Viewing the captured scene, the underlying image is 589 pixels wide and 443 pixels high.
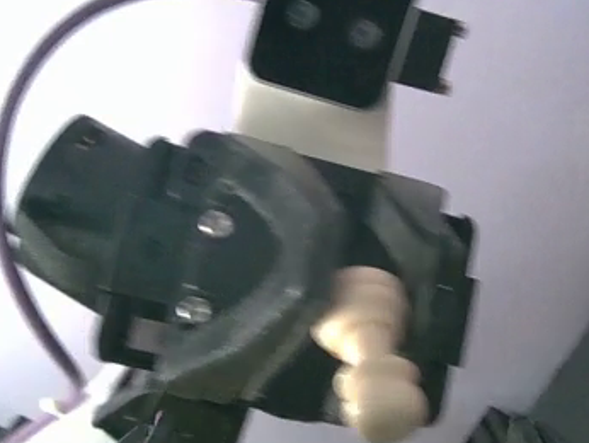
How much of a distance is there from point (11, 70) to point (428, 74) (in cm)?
58.3

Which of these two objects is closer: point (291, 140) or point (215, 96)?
point (291, 140)

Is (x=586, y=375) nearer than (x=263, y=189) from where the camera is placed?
No

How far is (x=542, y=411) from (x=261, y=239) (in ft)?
1.828

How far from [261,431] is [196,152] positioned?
2.018 feet

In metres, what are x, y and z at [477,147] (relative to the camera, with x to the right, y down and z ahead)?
(0.186, -0.075, 0.669)

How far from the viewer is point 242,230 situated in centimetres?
16.4

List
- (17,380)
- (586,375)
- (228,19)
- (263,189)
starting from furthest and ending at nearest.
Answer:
(17,380), (228,19), (586,375), (263,189)

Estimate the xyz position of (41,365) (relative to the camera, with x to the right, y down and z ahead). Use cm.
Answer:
(-27.7, 15.8, 74.0)

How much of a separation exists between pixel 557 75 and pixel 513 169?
4.00 inches

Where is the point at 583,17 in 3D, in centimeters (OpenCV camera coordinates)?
(28.3, -20.0, 63.9)

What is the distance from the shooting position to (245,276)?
16.2 cm

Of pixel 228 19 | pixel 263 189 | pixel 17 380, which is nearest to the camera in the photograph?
pixel 263 189

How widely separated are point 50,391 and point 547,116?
607 millimetres

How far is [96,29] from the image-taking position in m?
0.655

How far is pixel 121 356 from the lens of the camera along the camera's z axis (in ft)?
0.604

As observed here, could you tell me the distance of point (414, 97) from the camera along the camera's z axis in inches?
26.13

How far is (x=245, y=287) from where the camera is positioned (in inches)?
6.38

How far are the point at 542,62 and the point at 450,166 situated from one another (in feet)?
0.445

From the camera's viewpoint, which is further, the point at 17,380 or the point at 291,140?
the point at 17,380

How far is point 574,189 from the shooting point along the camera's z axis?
673mm

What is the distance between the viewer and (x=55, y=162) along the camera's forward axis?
238 mm

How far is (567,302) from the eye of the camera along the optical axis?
696 mm
